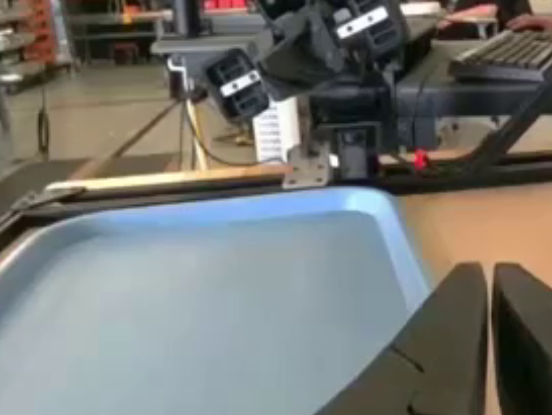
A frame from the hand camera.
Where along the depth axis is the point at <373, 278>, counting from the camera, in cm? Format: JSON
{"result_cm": 56.5}
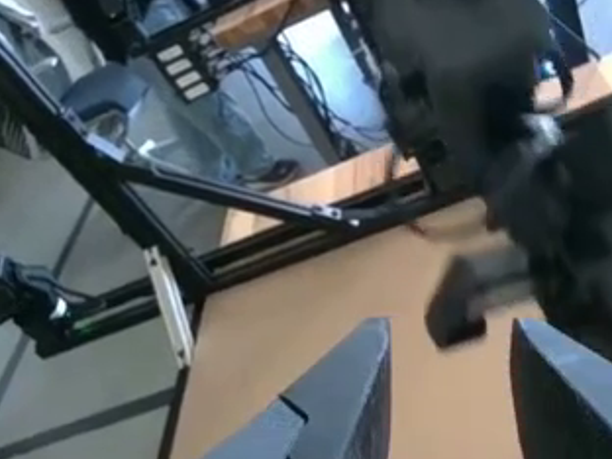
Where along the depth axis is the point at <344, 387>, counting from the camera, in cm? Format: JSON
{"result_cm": 7.7}
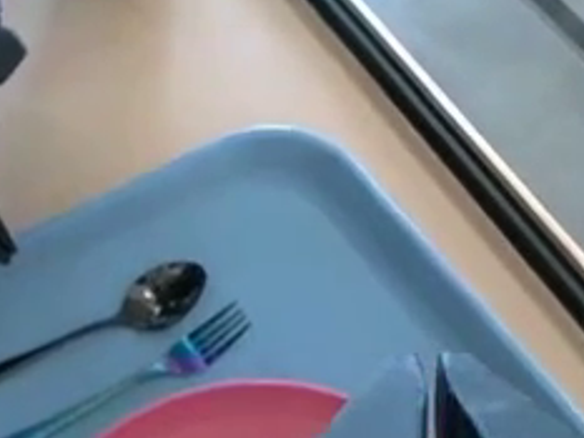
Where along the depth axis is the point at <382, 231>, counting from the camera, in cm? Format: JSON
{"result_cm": 56.0}
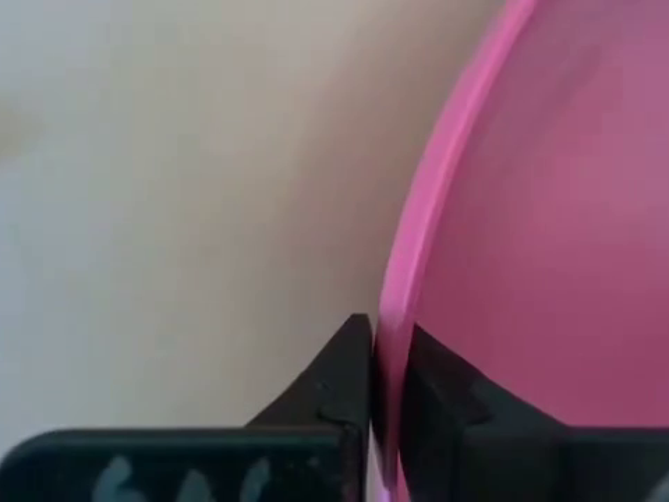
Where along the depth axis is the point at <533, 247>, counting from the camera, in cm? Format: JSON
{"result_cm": 12.7}
